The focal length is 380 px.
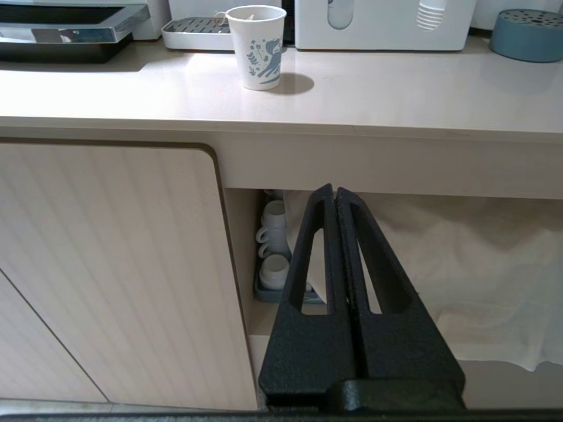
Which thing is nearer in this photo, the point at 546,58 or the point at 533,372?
the point at 546,58

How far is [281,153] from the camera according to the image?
476 mm

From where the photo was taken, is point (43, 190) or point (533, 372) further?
point (533, 372)

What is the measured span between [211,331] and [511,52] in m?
0.720

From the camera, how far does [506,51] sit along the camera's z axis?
593mm

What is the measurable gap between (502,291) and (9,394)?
1252mm

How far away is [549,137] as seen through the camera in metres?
0.426

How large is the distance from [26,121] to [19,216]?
17.4cm

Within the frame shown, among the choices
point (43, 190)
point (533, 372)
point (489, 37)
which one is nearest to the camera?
point (43, 190)

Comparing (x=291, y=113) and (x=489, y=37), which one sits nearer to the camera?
(x=291, y=113)

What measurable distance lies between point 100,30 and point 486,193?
568 millimetres

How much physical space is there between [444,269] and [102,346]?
72.9 centimetres

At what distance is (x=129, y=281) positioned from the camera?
0.660 m

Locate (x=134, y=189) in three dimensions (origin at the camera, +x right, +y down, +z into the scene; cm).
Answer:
(-19.7, -3.0, 52.1)

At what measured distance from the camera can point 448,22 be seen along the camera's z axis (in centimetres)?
58.2

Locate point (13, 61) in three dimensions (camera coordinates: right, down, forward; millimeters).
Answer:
(-407, -228, 602)

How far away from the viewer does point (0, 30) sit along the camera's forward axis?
54.7 centimetres

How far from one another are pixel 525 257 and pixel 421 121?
1.415ft

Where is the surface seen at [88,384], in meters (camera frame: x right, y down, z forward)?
(-0.482, 0.435, 0.971)

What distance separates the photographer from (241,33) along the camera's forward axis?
1.504 feet

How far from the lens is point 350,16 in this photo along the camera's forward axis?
0.582m

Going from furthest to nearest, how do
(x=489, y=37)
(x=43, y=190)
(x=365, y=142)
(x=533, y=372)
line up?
(x=533, y=372)
(x=489, y=37)
(x=43, y=190)
(x=365, y=142)

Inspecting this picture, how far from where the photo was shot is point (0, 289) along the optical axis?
0.715 meters
